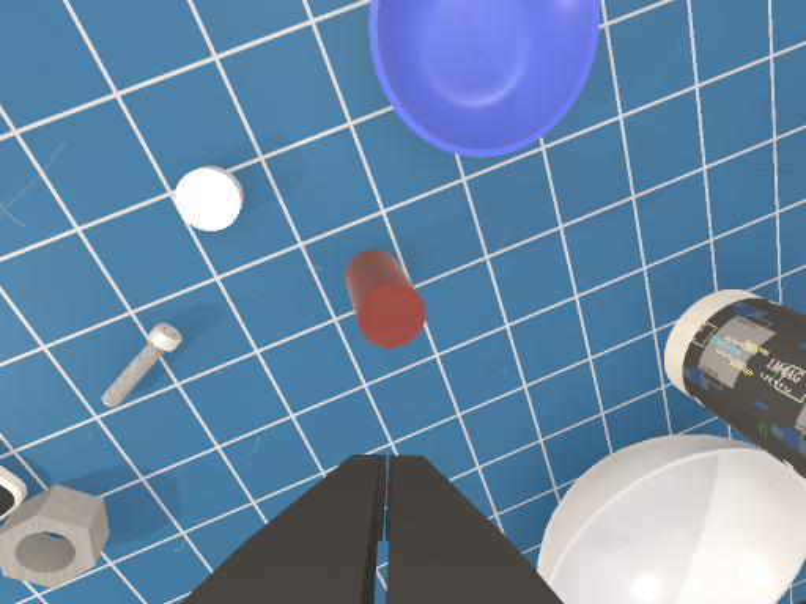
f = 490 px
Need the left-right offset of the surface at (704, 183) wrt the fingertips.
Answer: right: 15.6 centimetres
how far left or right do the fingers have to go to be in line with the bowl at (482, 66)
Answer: right: 3.5 centimetres
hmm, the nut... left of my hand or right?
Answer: left
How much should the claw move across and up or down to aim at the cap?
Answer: left: 7.5 centimetres, up: 4.1 centimetres
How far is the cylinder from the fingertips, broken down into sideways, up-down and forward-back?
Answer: left: 0.4 centimetres, up: 0.7 centimetres, forward: 8.5 centimetres
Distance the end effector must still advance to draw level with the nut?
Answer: around 9.4 centimetres
